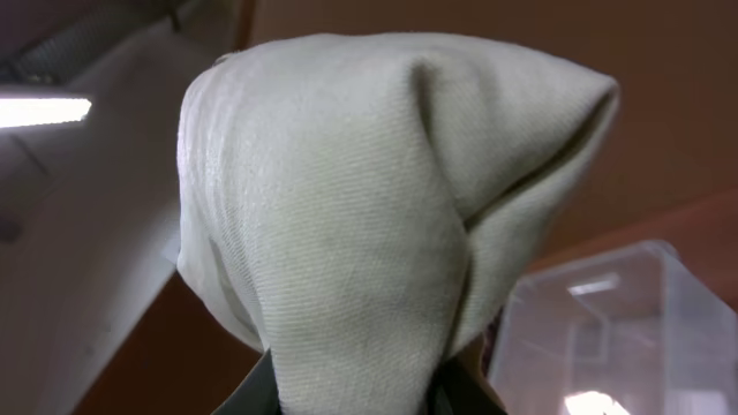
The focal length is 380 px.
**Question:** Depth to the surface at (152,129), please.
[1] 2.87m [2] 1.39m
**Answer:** [1]

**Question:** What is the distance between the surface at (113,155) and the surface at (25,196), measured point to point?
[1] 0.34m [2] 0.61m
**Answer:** [2]

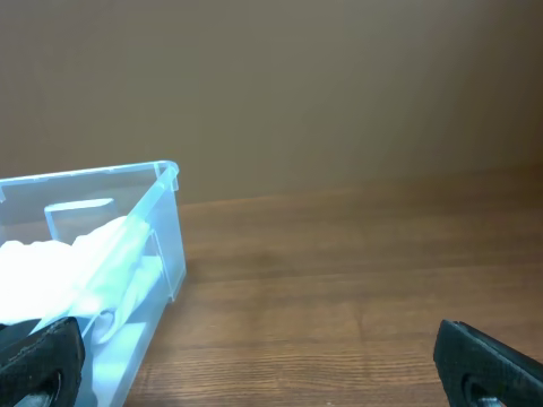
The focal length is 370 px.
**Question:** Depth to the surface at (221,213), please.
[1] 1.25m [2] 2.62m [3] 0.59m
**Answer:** [3]

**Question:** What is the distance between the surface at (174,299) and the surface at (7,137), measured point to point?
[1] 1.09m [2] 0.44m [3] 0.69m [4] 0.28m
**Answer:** [2]

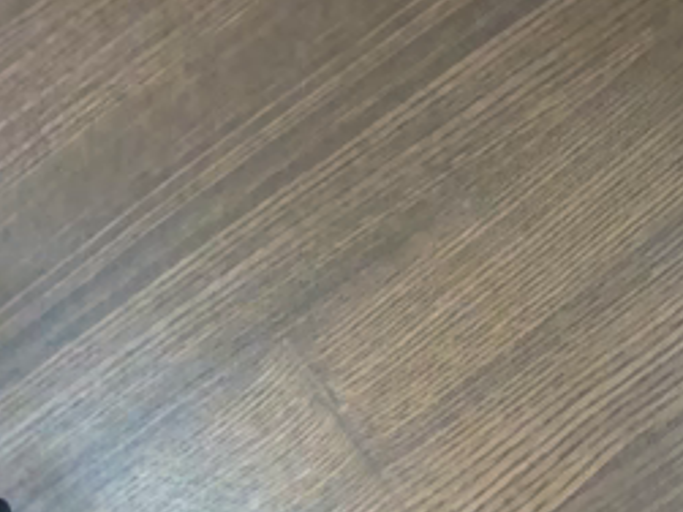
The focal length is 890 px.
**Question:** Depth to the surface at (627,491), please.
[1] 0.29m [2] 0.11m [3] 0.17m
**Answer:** [1]

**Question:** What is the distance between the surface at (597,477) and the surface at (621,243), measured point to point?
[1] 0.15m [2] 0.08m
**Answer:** [2]

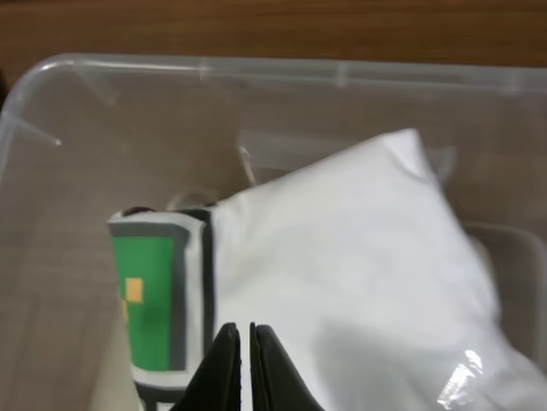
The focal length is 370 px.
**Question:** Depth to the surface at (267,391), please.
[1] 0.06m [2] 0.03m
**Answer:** [1]

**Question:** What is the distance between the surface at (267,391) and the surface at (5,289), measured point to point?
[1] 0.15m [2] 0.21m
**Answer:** [1]

